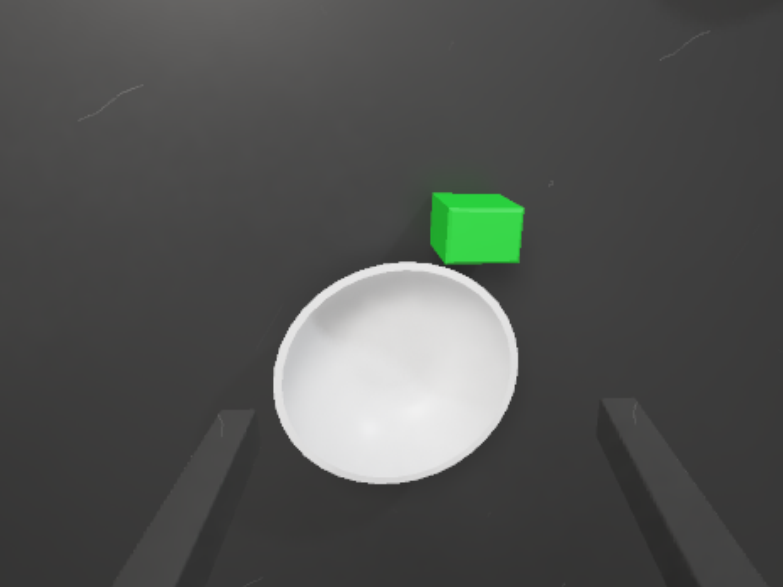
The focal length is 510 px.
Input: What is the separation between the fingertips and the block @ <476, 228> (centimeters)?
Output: ~8.7 cm.
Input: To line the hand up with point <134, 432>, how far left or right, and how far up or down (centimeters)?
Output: Left: 11.9 cm, down: 7.2 cm.
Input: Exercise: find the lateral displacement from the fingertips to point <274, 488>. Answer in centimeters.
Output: Left: 6.7 cm.
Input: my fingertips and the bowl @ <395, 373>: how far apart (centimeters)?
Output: ~11.5 cm.
